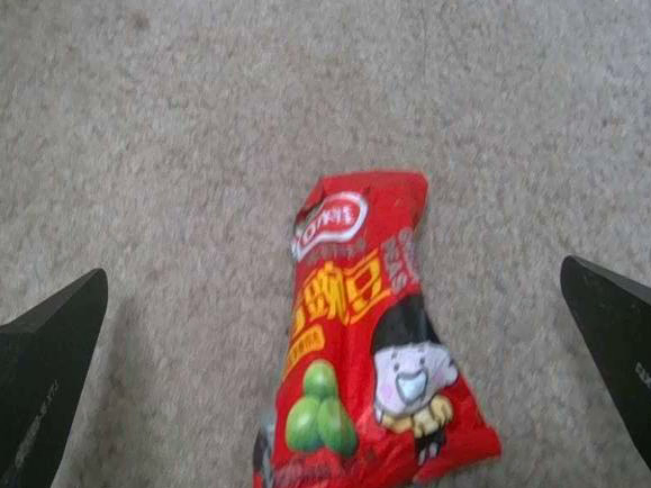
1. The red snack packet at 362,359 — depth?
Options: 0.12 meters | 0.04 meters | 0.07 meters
0.12 meters
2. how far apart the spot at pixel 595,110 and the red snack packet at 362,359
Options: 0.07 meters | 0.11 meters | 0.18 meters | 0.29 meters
0.11 meters
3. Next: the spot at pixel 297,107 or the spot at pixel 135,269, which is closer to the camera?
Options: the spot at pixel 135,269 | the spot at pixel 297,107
the spot at pixel 135,269
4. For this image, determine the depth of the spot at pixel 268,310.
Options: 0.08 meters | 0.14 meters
0.14 meters
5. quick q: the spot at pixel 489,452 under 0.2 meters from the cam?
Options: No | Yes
Yes
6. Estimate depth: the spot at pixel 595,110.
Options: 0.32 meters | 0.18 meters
0.18 meters
